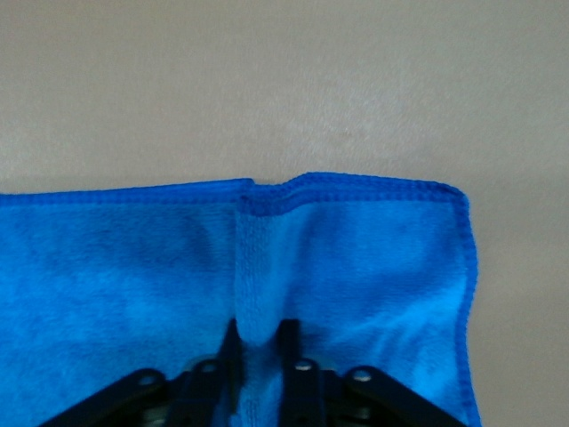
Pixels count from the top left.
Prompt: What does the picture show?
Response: A black two-fingered gripper is at a blue cloth with stitched edges, lying on a plain beige surface.

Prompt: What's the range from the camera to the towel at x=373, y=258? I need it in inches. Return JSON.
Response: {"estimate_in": 5.7}

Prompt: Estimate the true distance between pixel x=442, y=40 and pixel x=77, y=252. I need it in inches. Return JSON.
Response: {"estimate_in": 6.9}

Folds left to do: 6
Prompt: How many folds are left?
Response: 6 folds

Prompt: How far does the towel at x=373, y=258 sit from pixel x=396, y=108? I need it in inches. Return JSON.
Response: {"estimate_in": 2.5}

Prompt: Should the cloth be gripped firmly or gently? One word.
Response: Gently

